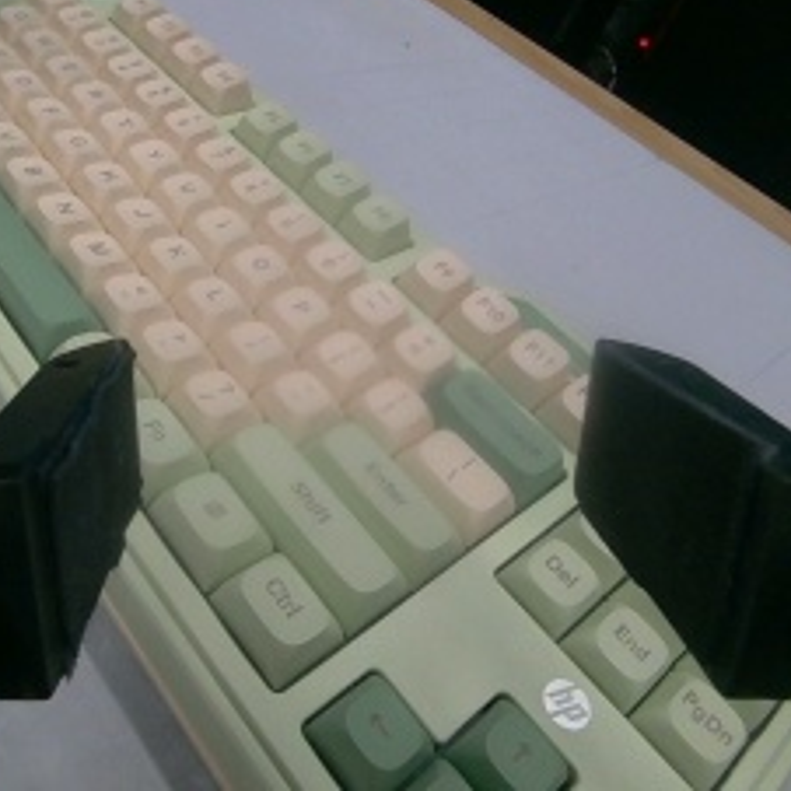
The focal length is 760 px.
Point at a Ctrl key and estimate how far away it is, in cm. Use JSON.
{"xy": [271, 610], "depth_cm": 14.7}
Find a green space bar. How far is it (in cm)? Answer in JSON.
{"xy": [47, 309], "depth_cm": 18.5}
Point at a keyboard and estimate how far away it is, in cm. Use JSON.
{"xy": [397, 631], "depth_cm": 15.6}
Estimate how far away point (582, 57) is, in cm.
176.4
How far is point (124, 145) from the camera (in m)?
0.242
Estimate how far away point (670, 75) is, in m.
1.748
